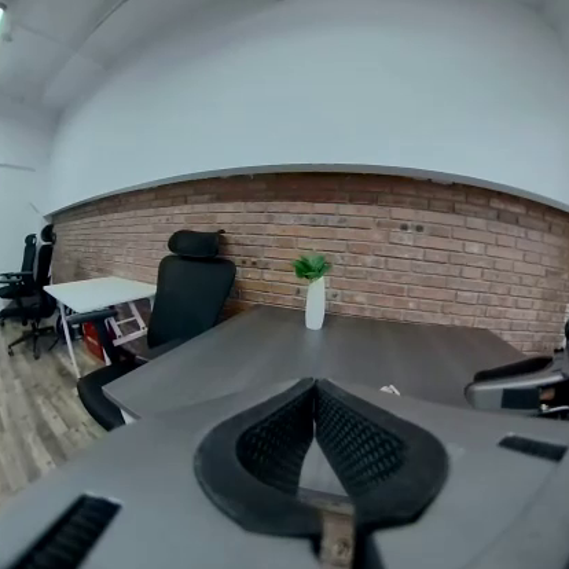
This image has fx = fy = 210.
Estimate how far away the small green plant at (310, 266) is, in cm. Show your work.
Physical span ~ 12.9 cm
Edge pixels: (297, 276), (325, 257)
Span in pixels = sqrt((325 - 297)**2 + (276 - 257)**2) = 34 px
Depth = focal length * physical span / span in pixels = 210 * 12.9 / 34 = 79.7 cm
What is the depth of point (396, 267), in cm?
92.3
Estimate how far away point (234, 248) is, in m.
1.080
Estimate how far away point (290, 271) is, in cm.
102.9
